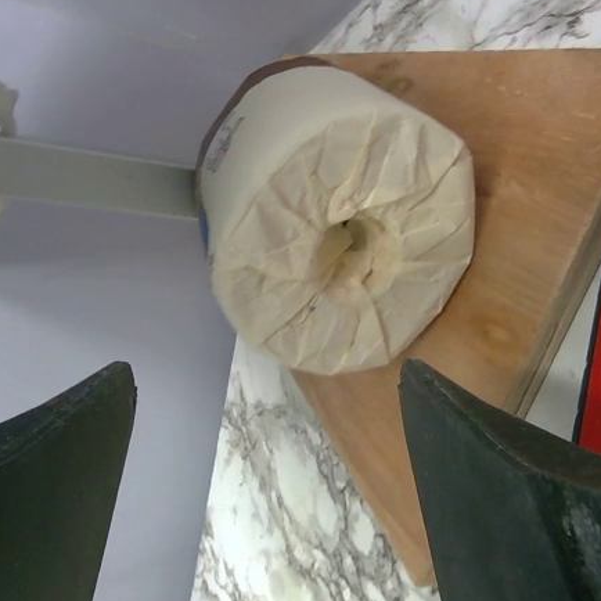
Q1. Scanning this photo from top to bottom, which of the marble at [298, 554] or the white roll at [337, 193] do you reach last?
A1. the marble

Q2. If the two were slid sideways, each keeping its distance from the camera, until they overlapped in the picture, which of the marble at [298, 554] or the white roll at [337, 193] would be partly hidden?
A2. the marble

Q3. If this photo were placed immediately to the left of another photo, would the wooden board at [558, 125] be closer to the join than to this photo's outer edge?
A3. yes

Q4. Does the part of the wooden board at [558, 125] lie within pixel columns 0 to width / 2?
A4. no

